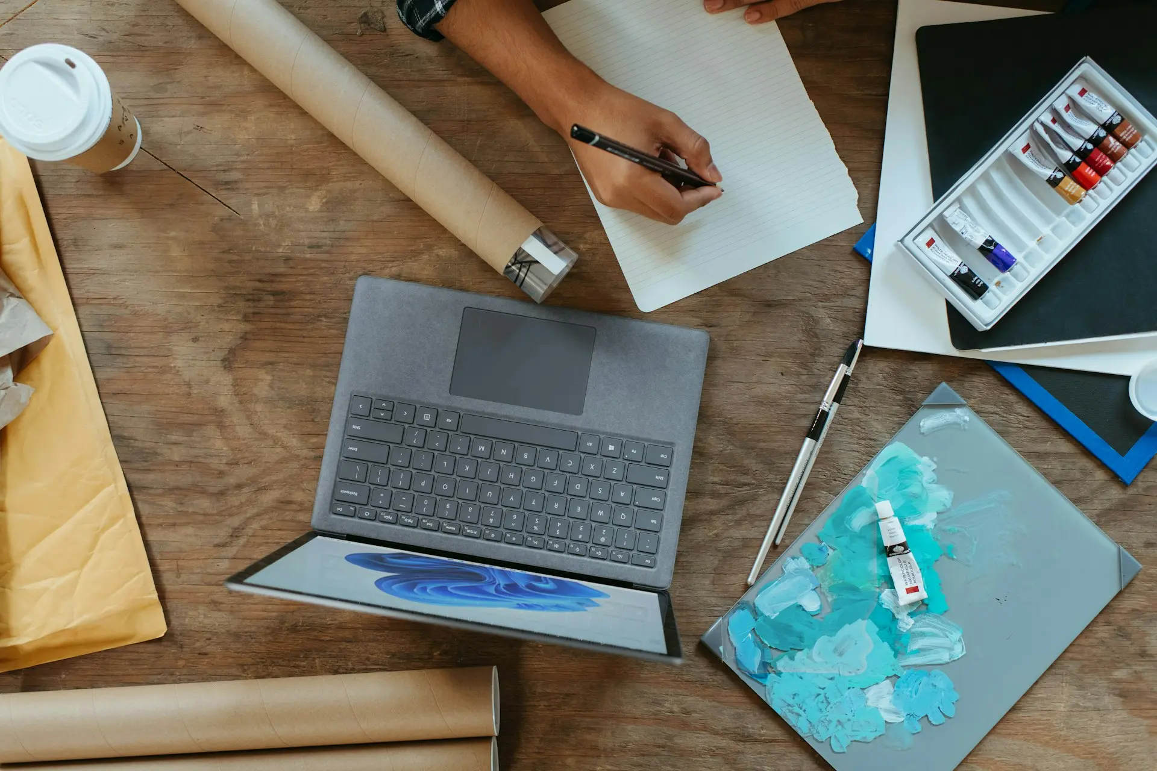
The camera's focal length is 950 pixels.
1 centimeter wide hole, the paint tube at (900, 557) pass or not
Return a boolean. false
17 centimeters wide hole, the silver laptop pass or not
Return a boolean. false
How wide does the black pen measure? 1 centimeter
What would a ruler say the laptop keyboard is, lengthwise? 27 centimeters
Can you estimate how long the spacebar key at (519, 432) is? 10 centimeters
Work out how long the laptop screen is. 32 centimeters
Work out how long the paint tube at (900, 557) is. 9 centimeters
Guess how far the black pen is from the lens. 72 centimeters
